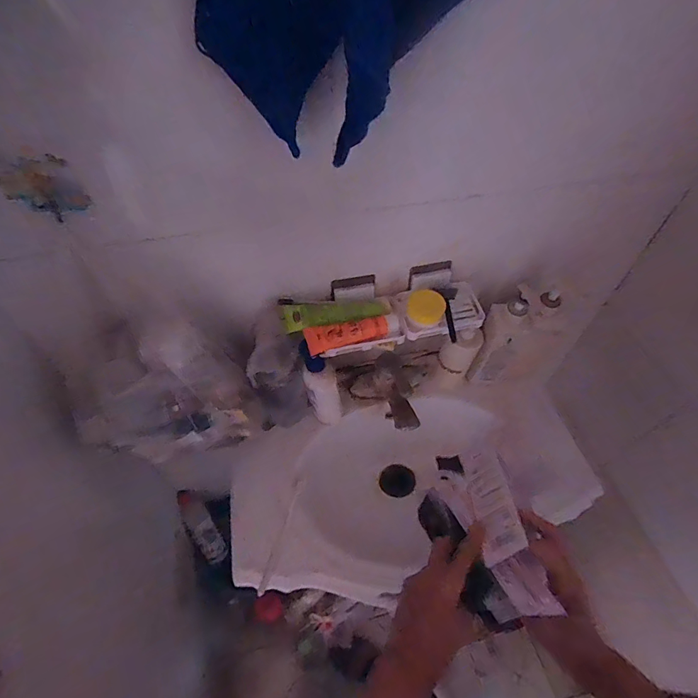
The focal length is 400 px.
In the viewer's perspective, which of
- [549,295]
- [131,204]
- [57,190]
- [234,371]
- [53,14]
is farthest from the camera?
[549,295]

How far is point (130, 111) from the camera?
43.1cm

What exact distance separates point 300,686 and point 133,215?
1.274m

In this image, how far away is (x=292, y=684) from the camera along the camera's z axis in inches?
44.00

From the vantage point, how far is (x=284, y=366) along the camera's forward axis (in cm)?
61.3

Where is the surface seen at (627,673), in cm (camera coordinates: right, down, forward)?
(24.7, 28.7, 35.8)

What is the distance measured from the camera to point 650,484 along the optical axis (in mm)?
799

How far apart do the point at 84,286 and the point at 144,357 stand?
0.105 metres

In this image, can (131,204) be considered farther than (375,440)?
No

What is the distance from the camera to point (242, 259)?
0.554 meters

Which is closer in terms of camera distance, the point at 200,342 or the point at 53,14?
the point at 53,14

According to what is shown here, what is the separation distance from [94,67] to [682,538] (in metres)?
1.128

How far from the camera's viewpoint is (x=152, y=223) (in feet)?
1.598

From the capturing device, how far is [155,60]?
42.1 centimetres

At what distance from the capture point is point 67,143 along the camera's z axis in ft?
1.340

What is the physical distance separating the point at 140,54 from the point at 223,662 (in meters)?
1.303

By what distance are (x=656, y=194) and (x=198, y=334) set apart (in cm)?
75.8

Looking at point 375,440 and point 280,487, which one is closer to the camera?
point 280,487

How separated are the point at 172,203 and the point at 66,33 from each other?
0.172 m

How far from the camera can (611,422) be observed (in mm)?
885

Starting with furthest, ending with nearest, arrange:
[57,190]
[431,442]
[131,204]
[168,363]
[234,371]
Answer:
[431,442]
[234,371]
[168,363]
[131,204]
[57,190]

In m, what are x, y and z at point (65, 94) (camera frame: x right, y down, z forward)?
(-0.271, -0.244, 0.387)

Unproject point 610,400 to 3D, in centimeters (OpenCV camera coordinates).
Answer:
(56.8, 11.3, 87.8)
